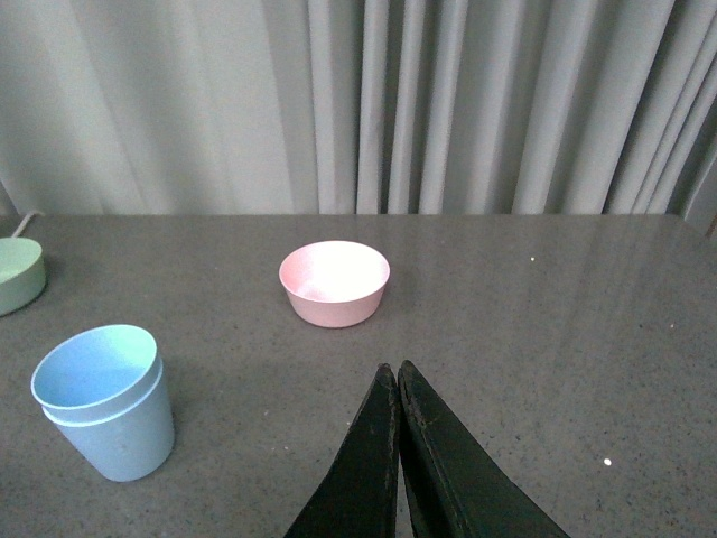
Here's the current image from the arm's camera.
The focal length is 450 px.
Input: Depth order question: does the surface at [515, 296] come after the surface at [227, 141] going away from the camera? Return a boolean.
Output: false
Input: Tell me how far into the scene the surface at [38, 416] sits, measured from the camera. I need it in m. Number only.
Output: 0.379
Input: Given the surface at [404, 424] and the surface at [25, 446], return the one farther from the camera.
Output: surface at [25, 446]
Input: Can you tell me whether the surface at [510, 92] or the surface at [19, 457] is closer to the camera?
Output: surface at [19, 457]
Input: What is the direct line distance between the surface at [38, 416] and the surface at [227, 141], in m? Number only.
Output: 0.426
